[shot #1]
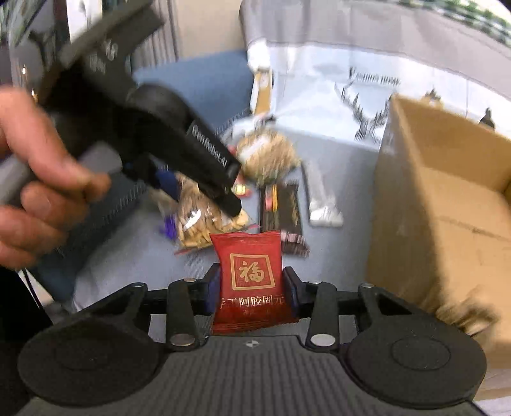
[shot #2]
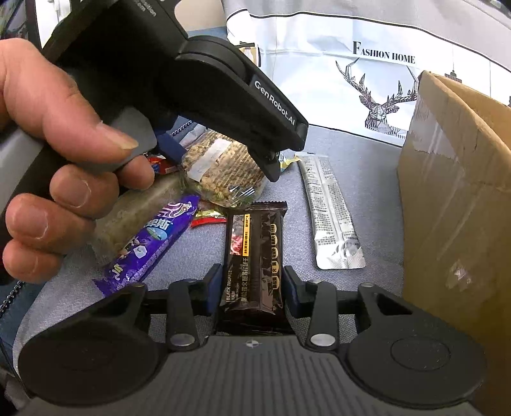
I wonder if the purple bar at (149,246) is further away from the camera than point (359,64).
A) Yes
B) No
B)
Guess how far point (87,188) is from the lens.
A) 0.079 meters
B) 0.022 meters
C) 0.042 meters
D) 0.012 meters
A)
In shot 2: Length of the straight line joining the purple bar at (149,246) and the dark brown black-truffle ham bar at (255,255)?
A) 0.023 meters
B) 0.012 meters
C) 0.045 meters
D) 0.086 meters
D)
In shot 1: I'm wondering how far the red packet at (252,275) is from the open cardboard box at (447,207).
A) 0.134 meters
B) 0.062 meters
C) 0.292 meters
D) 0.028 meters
C)
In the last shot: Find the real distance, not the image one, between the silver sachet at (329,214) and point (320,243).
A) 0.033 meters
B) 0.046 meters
A)
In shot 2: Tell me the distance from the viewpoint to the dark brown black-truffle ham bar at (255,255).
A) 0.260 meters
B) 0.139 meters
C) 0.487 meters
B)
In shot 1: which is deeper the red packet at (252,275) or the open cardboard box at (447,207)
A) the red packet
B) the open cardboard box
B)
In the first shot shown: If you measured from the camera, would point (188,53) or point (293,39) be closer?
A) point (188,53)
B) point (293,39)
B)
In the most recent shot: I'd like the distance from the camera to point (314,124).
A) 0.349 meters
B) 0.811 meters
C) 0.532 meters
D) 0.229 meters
A)
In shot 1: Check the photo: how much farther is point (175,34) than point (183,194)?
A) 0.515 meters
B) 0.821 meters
A)
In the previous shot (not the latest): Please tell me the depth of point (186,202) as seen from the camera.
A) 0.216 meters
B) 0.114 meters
A)
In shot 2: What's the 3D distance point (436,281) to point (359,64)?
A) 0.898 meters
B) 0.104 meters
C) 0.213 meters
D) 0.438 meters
D)
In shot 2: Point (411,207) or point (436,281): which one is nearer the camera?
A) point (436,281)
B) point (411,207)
A)
